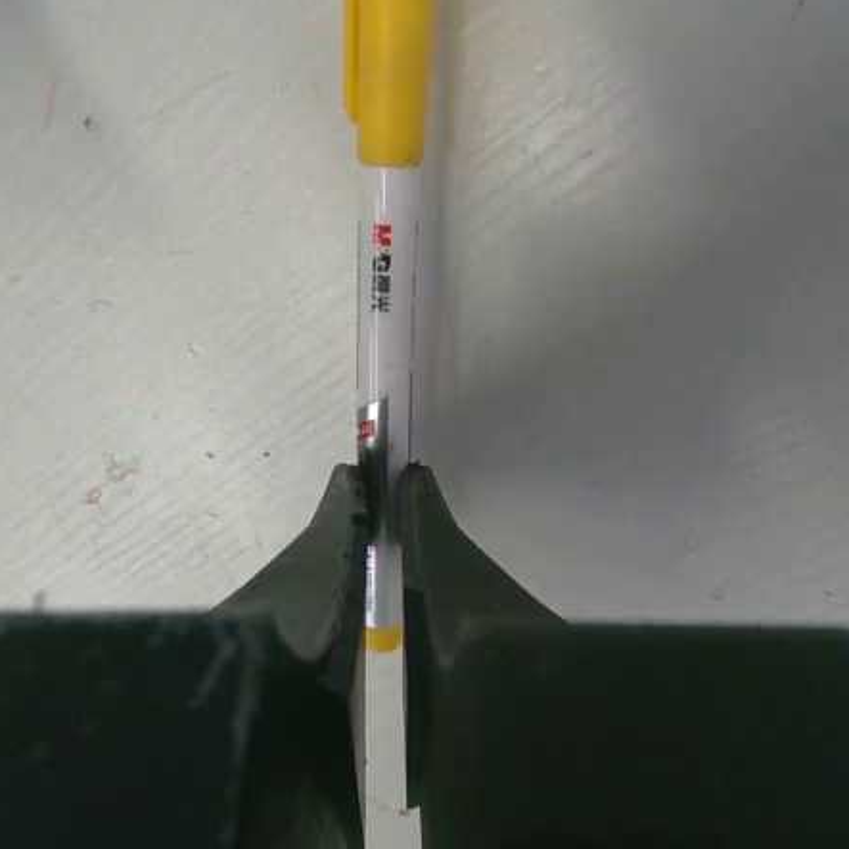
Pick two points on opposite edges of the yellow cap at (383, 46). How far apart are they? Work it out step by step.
Real size ≈ 1.4 cm
Endpoints: (346, 46), (430, 48)
Apparent size = √((430 − 346)² + (48 − 46)²) = 84 px
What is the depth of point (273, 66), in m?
0.140
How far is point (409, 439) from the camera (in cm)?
14.1
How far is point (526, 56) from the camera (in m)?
0.126
